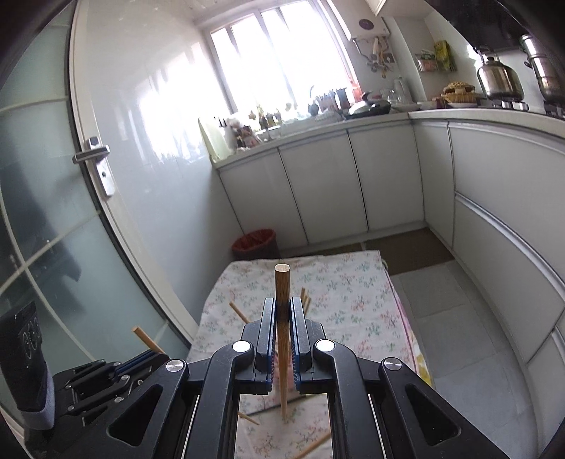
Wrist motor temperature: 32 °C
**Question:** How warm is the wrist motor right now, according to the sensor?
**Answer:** 32 °C

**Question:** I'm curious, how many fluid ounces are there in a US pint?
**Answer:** 16 fluid ounces

**Question:** How far from the camera would you say the spot at pixel (323,132) is?
**Answer:** 103.6 cm

**Question:** Guess how far the spot seen at (283,286) is from the lens.
**Answer:** 11.3 cm

**Question:** The spot at pixel (157,187) and the spot at pixel (204,197): which is further from the camera?
**Answer:** The spot at pixel (204,197)

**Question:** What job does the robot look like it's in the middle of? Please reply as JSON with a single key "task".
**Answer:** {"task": "picking up or placing wooden sticks at a table"}

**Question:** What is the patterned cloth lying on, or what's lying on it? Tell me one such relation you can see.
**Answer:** Some thin wooden sticks are lying on the patterned cloth.

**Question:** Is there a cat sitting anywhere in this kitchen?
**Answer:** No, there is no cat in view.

